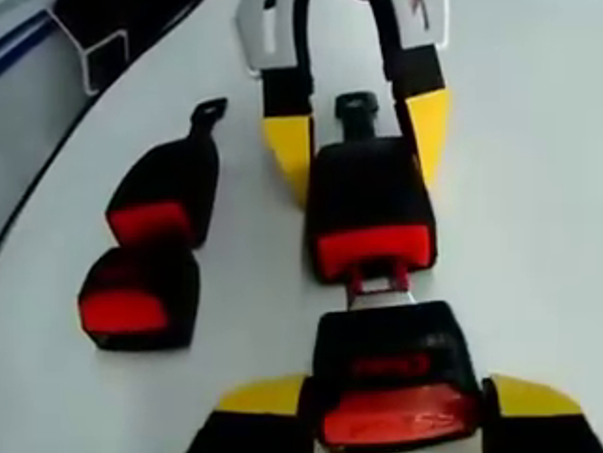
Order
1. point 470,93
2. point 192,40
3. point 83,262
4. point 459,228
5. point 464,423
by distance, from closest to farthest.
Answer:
1. point 464,423
2. point 459,228
3. point 83,262
4. point 470,93
5. point 192,40

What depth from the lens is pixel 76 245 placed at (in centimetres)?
22.5

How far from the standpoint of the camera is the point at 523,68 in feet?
0.885

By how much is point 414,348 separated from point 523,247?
0.084m

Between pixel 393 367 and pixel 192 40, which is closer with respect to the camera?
pixel 393 367

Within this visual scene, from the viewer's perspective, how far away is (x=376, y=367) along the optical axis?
0.360ft

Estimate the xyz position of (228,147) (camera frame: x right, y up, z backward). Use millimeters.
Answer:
(-50, 51, -258)

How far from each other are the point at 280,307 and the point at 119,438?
93mm

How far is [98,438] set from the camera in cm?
13.7

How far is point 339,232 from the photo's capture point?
0.148 metres

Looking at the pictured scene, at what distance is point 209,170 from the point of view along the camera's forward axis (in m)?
0.218

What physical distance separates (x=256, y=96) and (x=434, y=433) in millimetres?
271

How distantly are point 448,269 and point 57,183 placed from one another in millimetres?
301

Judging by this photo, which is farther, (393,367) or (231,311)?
(231,311)

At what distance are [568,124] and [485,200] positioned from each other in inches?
3.97

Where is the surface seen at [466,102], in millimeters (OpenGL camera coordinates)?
(111, 85, -245)

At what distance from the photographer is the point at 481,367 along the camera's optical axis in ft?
0.418

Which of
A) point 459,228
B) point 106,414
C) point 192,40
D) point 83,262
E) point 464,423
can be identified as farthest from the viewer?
point 192,40

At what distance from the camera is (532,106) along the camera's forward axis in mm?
231

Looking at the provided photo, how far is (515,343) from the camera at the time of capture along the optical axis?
0.129 m

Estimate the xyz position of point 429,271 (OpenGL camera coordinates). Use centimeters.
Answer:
(5.4, -2.0, -16.1)

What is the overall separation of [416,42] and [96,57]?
1930mm

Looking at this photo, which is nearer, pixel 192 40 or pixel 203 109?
pixel 203 109
